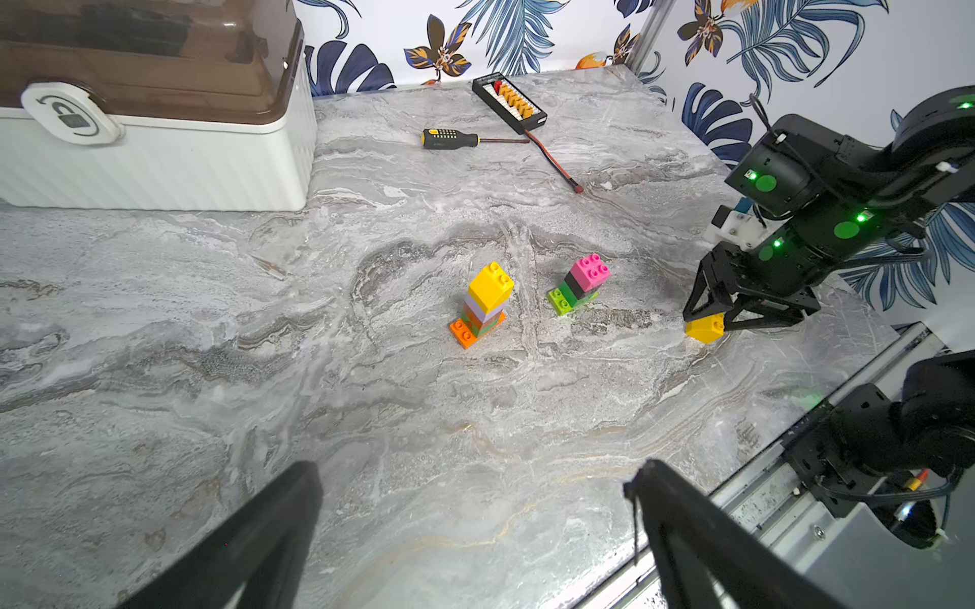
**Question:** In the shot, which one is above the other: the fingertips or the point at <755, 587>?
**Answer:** the fingertips

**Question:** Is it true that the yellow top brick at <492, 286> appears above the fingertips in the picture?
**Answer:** yes

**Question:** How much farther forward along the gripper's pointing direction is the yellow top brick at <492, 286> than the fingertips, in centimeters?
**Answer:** 23.6

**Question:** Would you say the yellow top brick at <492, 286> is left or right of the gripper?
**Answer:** right

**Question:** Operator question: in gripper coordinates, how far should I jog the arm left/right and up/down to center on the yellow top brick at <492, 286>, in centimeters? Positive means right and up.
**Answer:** [1.2, -6.1]

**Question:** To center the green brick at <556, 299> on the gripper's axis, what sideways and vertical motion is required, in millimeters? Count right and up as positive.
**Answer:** [98, -120]

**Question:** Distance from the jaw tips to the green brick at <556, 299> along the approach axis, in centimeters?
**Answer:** 32.1

